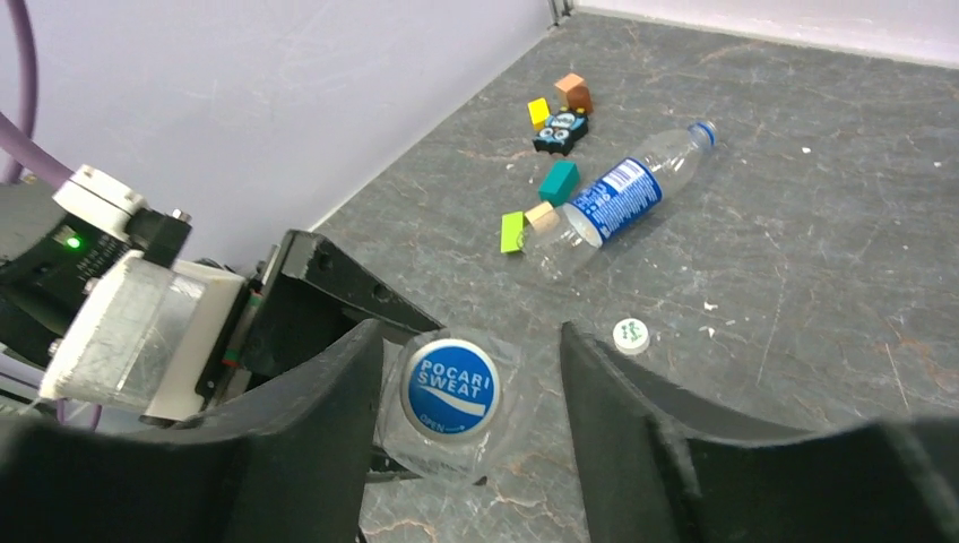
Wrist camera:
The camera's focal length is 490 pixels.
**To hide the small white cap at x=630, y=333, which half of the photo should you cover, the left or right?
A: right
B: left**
A

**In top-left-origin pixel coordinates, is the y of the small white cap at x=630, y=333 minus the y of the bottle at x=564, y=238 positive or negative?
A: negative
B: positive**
B

